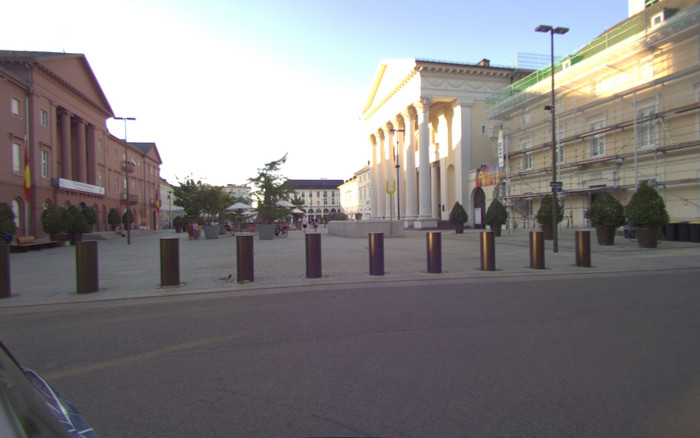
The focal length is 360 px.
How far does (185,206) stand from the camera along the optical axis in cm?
3485

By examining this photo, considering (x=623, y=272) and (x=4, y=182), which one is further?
(x=4, y=182)

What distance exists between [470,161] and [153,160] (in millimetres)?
63893

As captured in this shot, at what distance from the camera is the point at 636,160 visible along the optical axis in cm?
2385

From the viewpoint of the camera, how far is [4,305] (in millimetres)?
6406

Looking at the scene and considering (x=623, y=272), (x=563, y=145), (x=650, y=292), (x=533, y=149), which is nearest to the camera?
(x=650, y=292)

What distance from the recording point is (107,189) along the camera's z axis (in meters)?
53.6

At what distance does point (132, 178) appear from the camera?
2522 inches

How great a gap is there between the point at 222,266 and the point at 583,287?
9282 mm

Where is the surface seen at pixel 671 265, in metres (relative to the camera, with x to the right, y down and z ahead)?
(9.29, 1.32, 10.34)

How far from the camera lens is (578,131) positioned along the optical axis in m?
27.7

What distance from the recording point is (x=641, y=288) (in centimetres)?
718

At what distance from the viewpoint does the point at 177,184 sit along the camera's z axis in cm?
3481

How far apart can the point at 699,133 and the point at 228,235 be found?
35148mm

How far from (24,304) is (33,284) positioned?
10.5 feet

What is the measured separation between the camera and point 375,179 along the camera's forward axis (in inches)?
2424

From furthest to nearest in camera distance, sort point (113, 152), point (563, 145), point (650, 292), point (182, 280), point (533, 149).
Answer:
point (113, 152), point (533, 149), point (563, 145), point (182, 280), point (650, 292)

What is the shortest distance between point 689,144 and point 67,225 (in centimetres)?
3931

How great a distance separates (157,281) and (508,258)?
10.7 metres

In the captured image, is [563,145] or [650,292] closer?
[650,292]

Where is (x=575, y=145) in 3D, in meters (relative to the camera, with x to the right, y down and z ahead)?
(18.01, -5.50, 28.38)

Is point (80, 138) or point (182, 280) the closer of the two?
point (182, 280)

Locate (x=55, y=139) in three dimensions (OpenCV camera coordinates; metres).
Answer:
(-30.78, -8.08, 38.73)
